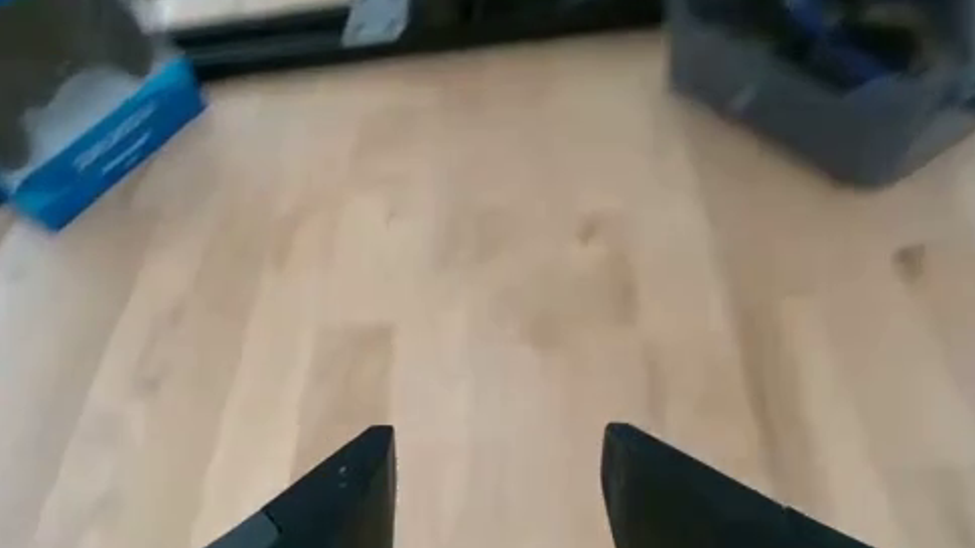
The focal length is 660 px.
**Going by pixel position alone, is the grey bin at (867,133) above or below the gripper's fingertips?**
Above

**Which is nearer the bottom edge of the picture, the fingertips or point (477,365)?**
The fingertips

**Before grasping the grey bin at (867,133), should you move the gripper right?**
Yep

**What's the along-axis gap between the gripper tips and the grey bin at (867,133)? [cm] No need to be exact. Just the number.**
28

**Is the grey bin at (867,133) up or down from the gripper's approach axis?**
up

